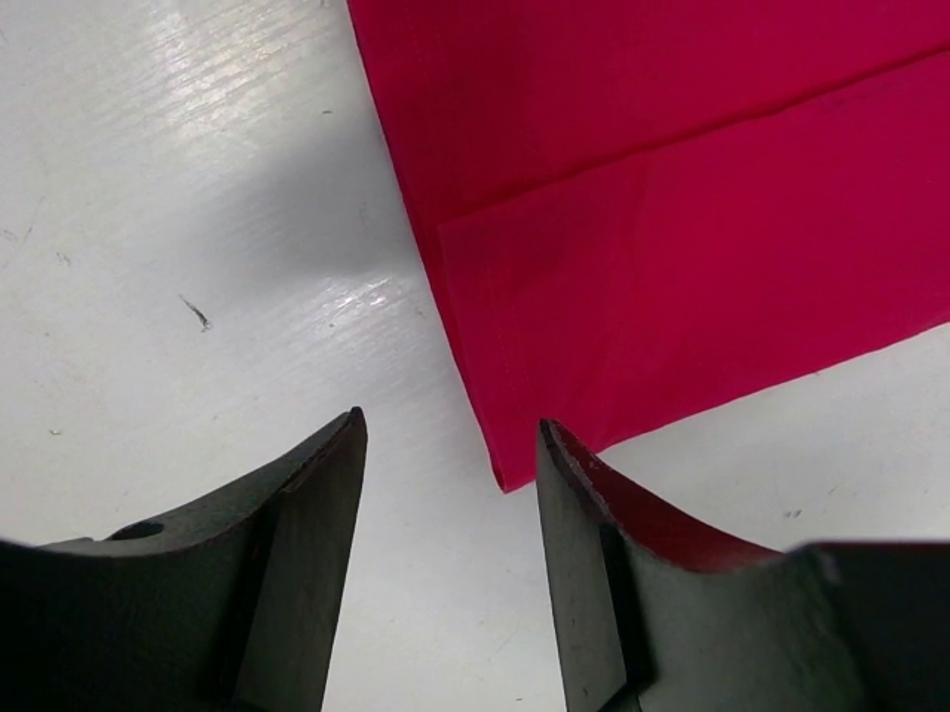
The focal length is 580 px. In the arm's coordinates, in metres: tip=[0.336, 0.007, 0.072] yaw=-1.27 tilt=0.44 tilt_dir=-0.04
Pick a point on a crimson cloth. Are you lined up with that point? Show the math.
Crimson cloth: at (677, 203)
Going straight down, the gripper lands at: (430, 329)
Gap right in the image ~ 0.085 m
Gap up in the image ~ 0.043 m
Image right, in the arm's axes = (cos(yaw), sin(yaw)) = (cos(-1.27), sin(-1.27)) = (0.296, -0.955)
Image up, in the arm's axes = (-sin(yaw), cos(yaw)) = (0.955, 0.296)
Move = gap right * image right + gap up * image up = 0.085 * (0.296, -0.955) + 0.043 * (0.955, 0.296) = (0.066, -0.068) m
New position = tip + move = (0.336, 0.007) + (0.066, -0.068) = (0.402, -0.061) m
Length of the move = sqrt(0.066**2 + (-0.068)**2) = 0.095 m
Lined up (within 0.02 m)? 0.095 >= 0.02, so no
